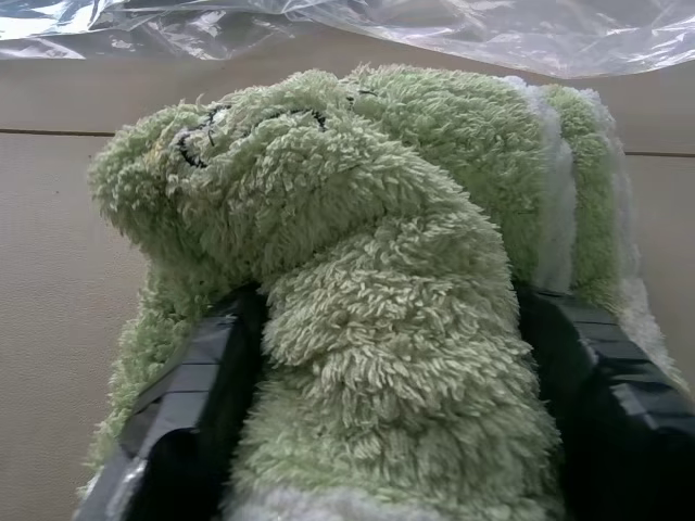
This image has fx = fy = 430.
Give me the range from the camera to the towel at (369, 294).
Maybe 70 mm.
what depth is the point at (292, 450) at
That's 63 mm.
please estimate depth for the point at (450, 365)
I'd estimate 63 mm.
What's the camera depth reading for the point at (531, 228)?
93 mm or so.
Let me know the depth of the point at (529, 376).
About 68 mm.
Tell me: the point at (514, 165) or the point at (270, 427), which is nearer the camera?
The point at (270, 427), it seems.
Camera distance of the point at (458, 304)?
Estimated at 69 mm.
